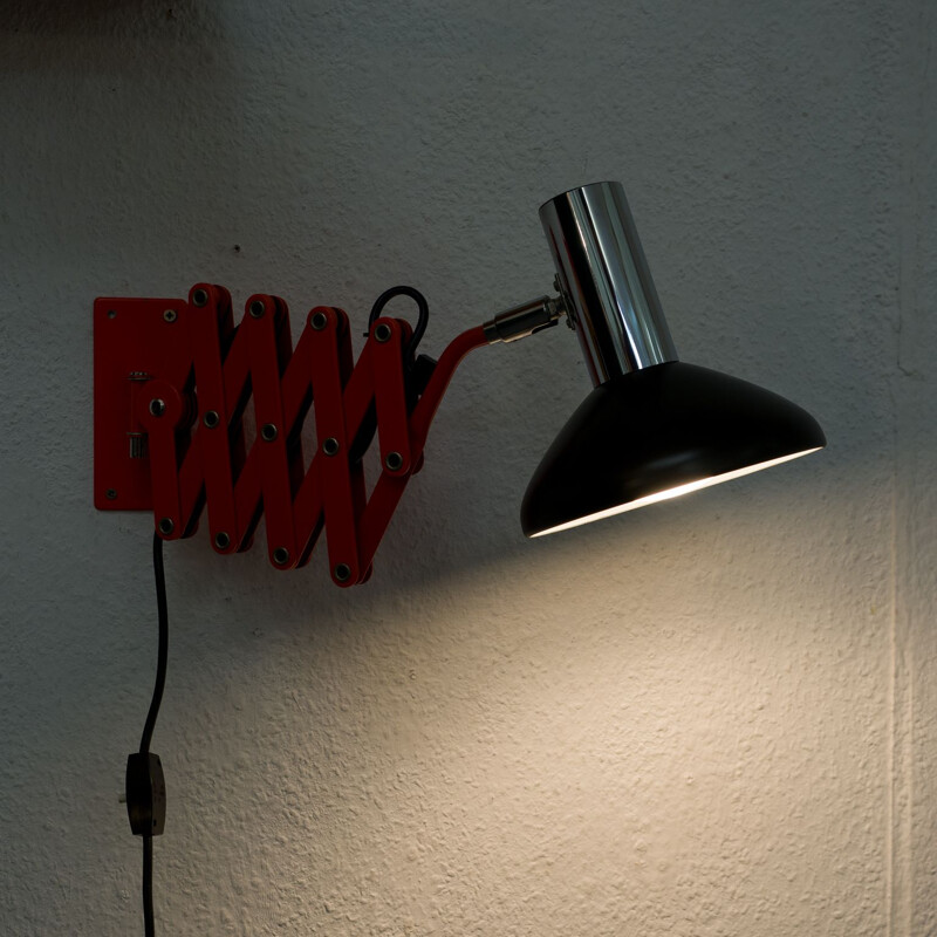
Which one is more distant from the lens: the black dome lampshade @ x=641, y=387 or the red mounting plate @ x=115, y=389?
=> red mounting plate
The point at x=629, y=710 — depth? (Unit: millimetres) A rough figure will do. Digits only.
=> 1039
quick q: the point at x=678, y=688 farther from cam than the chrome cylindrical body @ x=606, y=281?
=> yes
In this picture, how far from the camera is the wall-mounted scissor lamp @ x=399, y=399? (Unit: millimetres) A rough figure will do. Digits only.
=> 963
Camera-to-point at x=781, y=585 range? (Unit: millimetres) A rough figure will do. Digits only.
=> 1047
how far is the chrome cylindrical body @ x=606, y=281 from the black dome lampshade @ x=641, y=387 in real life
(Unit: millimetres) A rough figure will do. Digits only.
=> 76
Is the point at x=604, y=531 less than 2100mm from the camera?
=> yes
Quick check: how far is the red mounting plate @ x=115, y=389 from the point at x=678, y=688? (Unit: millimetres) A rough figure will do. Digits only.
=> 502
